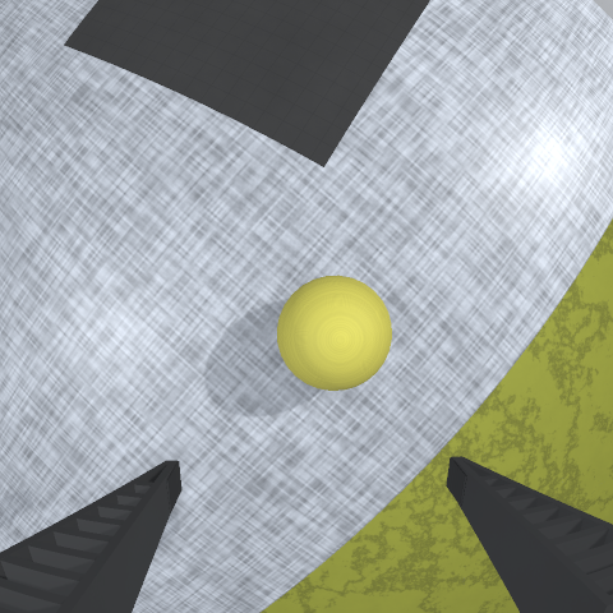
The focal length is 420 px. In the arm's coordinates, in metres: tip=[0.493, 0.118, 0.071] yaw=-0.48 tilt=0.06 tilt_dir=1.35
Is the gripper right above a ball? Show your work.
Ball: pixel (333, 332)
Spot straight below the gripper: (307, 391)
Offset right in the picture ≈ 0.011 m
Offset up in the picture ≈ 0.045 m
Picture right, in the arm's axes = (cos(yaw), sin(yaw)) = (cos(-0.48), sin(-0.48)) = (0.887, -0.462)
Picture up, in the arm's axes = (-sin(yaw), cos(yaw)) = (0.462, 0.887)
Move = offset right × picture right + offset up × picture up = 0.011 × (0.887, -0.462) + 0.045 × (0.462, 0.887) = (0.031, 0.035) m
Target = tip + move = (0.493, 0.118) + (0.031, 0.035) = (0.524, 0.153) m
Distance to move = √(0.031² + 0.035²) = 0.047 m
Lined up (within 0.02 m)? 0.047 ≥ 0.02, so no
